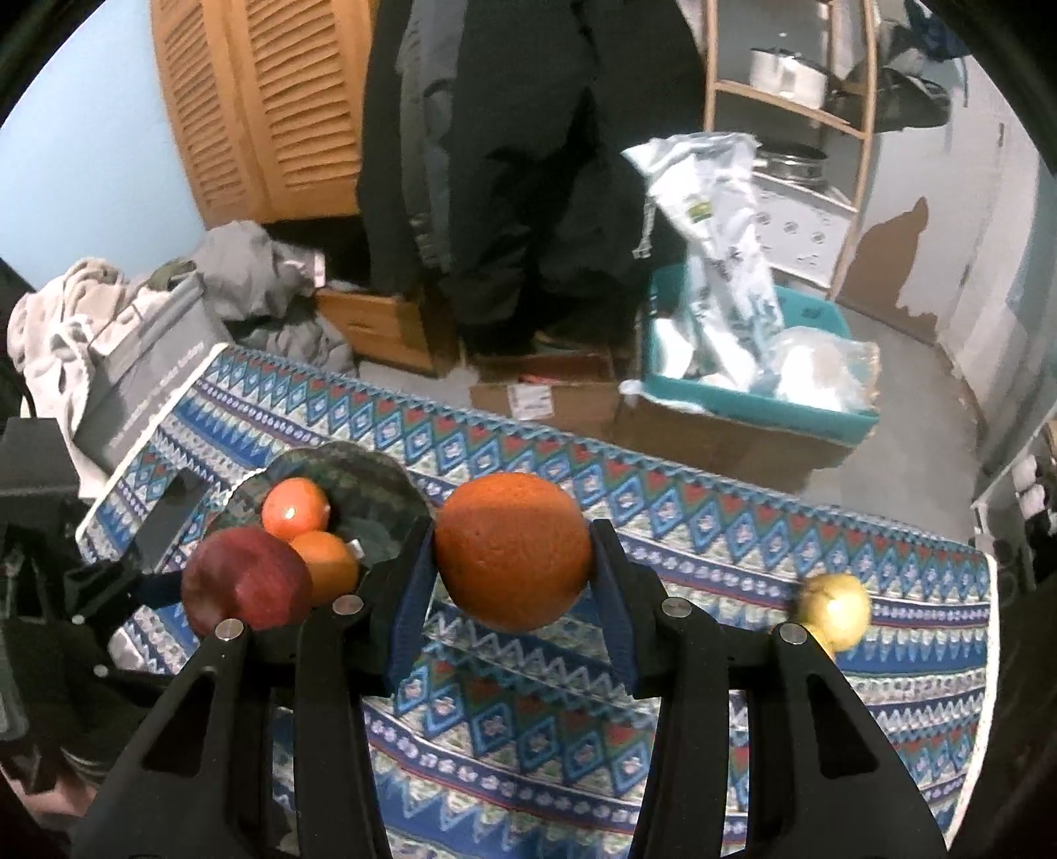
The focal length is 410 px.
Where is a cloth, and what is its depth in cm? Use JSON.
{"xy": [522, 735], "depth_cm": 21.7}
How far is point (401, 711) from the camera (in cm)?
23.2
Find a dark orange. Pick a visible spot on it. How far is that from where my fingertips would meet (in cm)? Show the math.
Where the fingertips would meet: at (514, 539), depth ≈ 12.9 cm
Dark orange: at (512, 535), depth ≈ 9.5 cm
Ahead = object depth - fingertip depth = 9.5 - 12.9 = -3.4 cm
Right of the fingertips ≈ -0.1 cm
Down from the fingertips ≈ -1.1 cm
Straight-line distance = √(ahead² + right² + down²) = √((-3.4)² + (-0.1)² + (-1.1)²) = 3.6 cm
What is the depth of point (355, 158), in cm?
57.4
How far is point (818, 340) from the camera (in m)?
0.408
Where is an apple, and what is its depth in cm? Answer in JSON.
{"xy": [244, 573], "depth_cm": 14.7}
